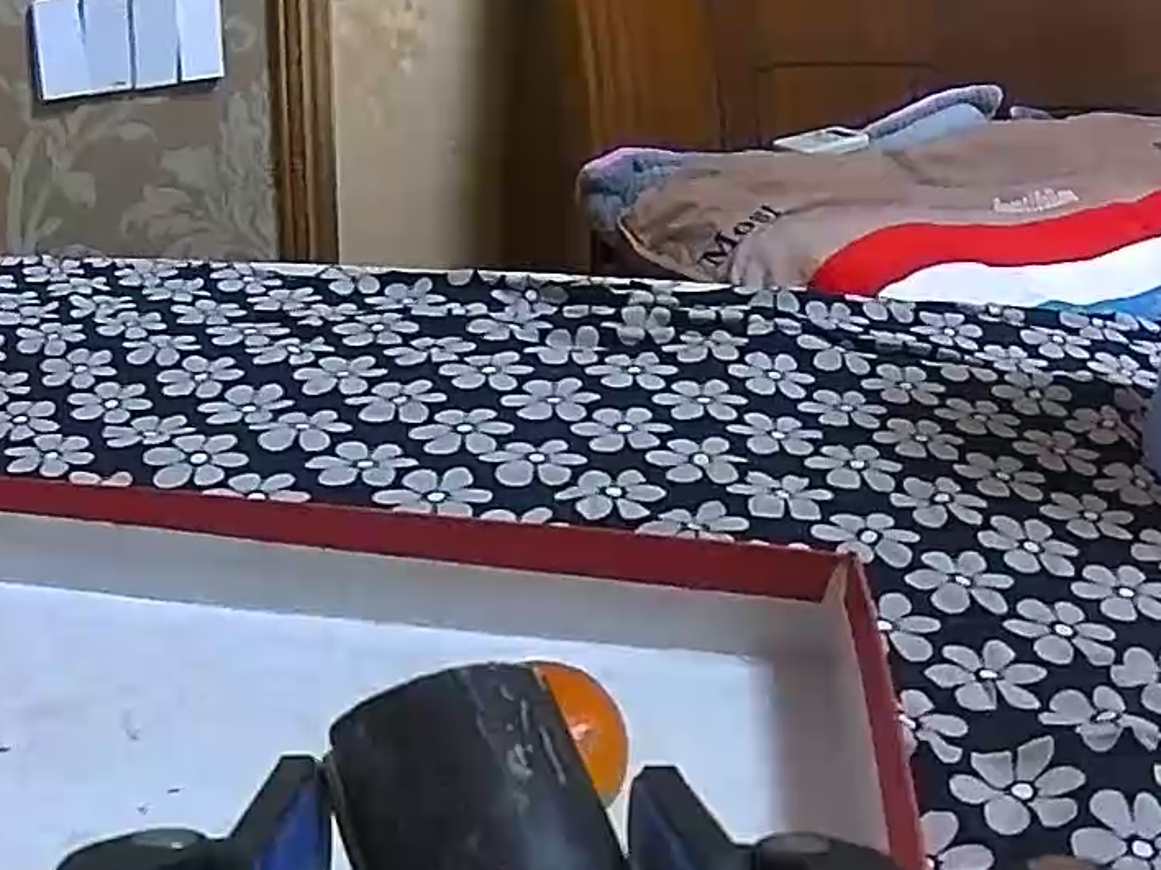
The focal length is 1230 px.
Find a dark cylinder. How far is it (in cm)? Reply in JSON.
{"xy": [491, 869], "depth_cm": 12.1}
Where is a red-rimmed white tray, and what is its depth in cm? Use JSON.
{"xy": [43, 669], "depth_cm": 32.8}
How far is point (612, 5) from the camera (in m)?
1.183
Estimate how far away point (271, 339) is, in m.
0.559
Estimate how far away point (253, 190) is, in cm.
112.9
